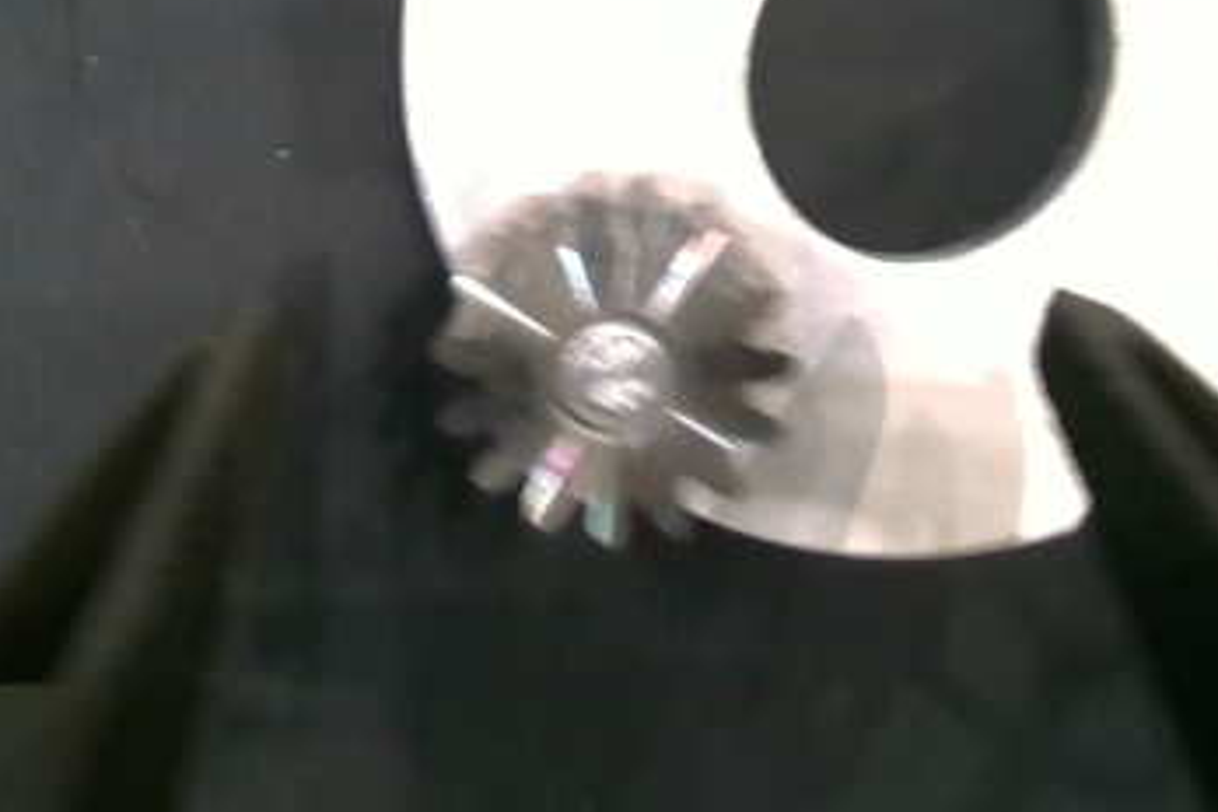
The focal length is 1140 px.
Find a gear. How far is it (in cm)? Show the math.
Pixel: (621, 292)
Edges: (601, 185), (620, 545)
Size in the image = √((620 − 601)² + (545 − 185)²) = 361 px
Actual size ≈ 4.4 cm
Depth = focal length × actual size ÷ size in the image = 1140 × 4.4 ÷ 361 = 13.9 cm
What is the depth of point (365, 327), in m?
0.165
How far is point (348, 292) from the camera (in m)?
0.163
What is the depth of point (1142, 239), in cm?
15.2
